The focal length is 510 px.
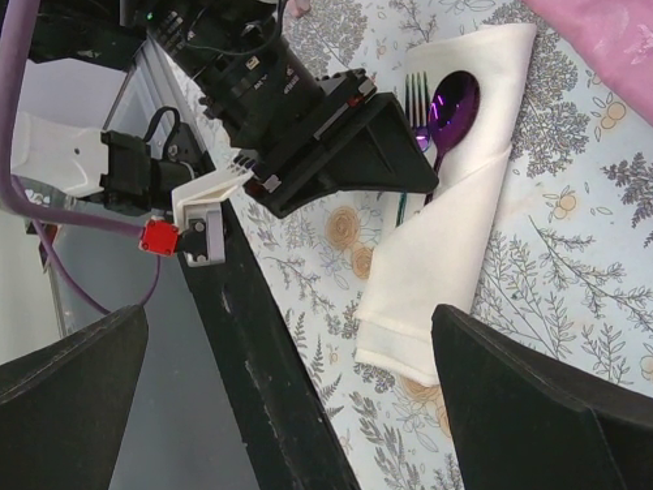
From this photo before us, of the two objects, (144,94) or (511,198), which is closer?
(511,198)

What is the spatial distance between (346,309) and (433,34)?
239 mm

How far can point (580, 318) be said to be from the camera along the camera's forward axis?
32.4cm

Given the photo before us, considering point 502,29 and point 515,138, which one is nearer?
point 502,29

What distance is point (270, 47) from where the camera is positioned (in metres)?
0.28

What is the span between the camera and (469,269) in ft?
1.16

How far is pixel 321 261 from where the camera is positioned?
0.48m

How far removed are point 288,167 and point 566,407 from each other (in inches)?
9.40

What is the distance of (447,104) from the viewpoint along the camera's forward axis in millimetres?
367

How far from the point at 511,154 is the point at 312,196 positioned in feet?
0.49

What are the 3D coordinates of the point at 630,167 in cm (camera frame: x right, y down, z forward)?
(17.8, -4.6, 31.1)

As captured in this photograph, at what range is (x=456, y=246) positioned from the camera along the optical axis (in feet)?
1.16

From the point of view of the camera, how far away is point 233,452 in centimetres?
55.4

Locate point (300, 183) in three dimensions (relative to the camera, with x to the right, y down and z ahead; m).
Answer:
(-0.015, -0.036, 0.299)

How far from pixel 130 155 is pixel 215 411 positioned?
0.31 m

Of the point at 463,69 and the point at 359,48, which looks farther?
the point at 359,48

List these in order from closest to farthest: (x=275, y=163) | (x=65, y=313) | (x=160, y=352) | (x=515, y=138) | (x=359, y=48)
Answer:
1. (x=275, y=163)
2. (x=515, y=138)
3. (x=359, y=48)
4. (x=160, y=352)
5. (x=65, y=313)

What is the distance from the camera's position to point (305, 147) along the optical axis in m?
0.30

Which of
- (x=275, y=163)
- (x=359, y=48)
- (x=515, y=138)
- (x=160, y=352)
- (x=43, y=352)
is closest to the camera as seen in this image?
(x=43, y=352)

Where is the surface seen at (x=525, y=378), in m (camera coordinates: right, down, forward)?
(0.035, 0.024, 0.092)

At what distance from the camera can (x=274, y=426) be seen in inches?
20.17

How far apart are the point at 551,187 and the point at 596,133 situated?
40 millimetres

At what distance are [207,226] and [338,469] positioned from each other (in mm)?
269
